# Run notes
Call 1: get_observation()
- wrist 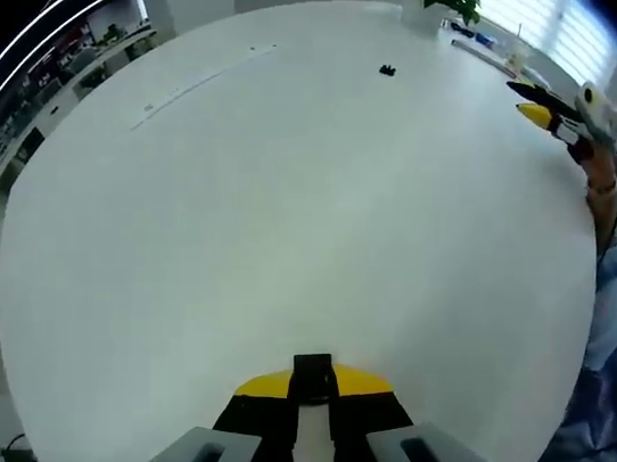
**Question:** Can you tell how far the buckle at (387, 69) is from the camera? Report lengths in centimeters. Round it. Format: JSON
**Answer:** {"answer_cm": 27}

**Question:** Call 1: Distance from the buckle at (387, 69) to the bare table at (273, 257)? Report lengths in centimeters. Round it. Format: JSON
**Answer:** {"answer_cm": 31}

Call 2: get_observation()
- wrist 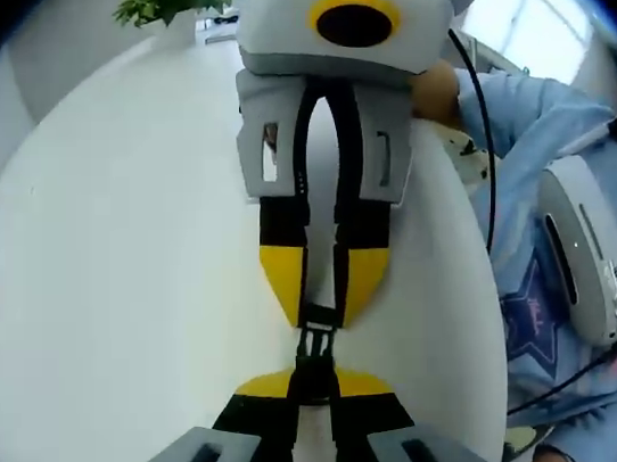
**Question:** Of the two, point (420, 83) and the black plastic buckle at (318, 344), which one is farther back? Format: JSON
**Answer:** {"answer": "point (420, 83)"}

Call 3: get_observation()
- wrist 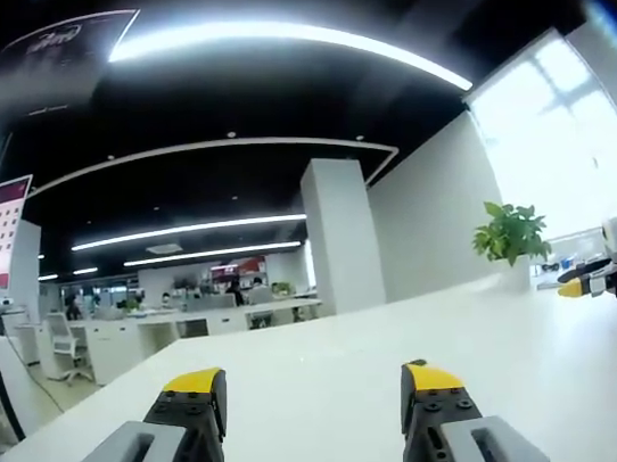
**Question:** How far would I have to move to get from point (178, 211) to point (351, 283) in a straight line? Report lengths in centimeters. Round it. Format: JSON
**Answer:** {"answer_cm": 270}

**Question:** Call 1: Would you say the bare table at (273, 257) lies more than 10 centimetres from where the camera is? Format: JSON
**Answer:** {"answer": true}

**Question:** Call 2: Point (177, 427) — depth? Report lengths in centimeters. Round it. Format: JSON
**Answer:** {"answer_cm": 9}

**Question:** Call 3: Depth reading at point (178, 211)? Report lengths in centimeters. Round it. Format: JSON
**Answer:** {"answer_cm": 329}

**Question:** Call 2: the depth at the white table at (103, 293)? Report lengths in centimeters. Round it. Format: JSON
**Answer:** {"answer_cm": 13}

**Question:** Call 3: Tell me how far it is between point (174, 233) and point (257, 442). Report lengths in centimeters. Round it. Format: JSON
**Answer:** {"answer_cm": 432}

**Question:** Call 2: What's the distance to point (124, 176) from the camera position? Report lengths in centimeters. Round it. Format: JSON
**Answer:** {"answer_cm": 19}

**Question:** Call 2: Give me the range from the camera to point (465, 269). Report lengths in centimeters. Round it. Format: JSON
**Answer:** {"answer_cm": 16}

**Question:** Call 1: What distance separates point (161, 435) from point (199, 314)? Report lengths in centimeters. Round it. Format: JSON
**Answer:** {"answer_cm": 9}

